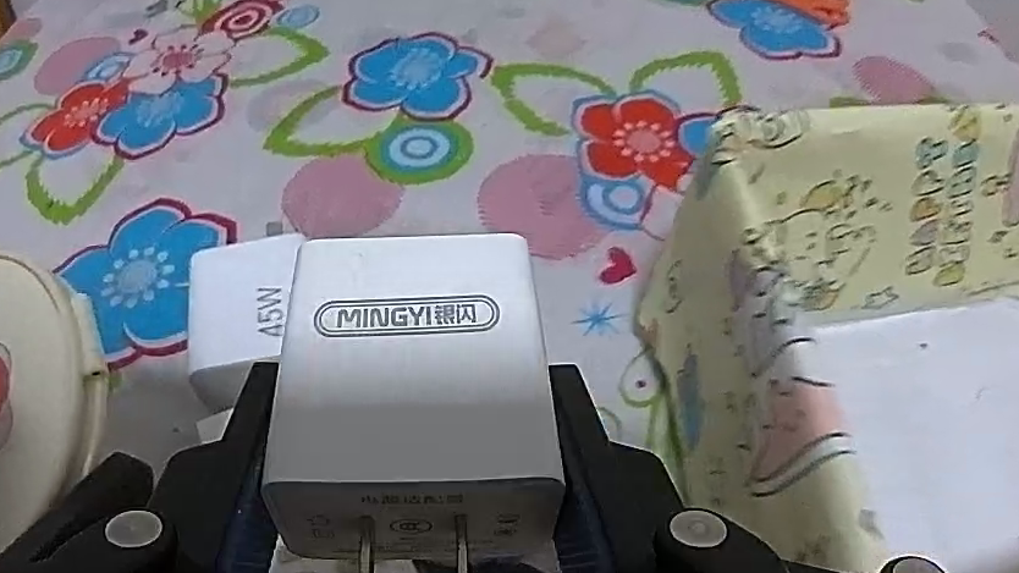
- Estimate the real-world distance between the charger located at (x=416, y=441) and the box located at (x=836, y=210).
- The Euclidean distance from the charger located at (x=416, y=441) to the box located at (x=836, y=210) measures 171 mm.
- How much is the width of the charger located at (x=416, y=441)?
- For the charger located at (x=416, y=441), the width is 38 mm.
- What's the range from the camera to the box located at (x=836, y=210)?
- Measured from the camera, the box located at (x=836, y=210) is 204 mm away.
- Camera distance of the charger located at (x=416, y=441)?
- In this image, the depth of the charger located at (x=416, y=441) is roughly 94 mm.
